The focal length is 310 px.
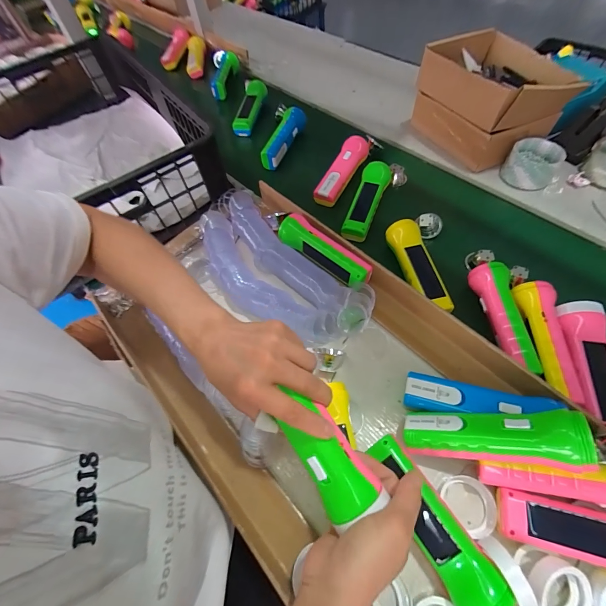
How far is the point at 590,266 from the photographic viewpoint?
48.6 centimetres

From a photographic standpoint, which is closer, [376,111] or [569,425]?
[569,425]

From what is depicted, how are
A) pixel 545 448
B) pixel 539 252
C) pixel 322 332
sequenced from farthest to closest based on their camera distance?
1. pixel 539 252
2. pixel 322 332
3. pixel 545 448

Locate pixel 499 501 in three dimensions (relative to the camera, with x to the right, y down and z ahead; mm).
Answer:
(194, 196, 309)

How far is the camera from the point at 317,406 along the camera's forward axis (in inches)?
11.04

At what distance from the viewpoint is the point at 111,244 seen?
1.061ft

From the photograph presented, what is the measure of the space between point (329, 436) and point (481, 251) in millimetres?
393

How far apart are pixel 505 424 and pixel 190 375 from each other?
14.21 inches

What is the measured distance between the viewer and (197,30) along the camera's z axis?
985 millimetres

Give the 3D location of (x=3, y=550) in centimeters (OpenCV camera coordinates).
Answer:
(-14.6, 12.1, 15.3)

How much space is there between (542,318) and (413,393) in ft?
0.651

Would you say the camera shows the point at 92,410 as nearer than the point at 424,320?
Yes

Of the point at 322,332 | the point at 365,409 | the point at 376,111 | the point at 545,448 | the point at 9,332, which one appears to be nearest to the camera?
the point at 9,332

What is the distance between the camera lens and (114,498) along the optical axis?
0.211 m

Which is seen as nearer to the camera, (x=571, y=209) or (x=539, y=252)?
(x=539, y=252)

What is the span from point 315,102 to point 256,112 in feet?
0.525

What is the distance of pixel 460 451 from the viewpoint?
12.30 inches

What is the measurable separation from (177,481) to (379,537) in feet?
0.561

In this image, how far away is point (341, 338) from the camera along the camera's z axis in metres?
0.437

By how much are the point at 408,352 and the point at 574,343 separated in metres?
0.195

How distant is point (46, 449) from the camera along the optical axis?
7.46 inches

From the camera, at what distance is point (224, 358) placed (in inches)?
10.55

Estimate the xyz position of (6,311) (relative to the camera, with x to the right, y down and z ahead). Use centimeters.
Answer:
(-20.6, 0.6, 21.8)
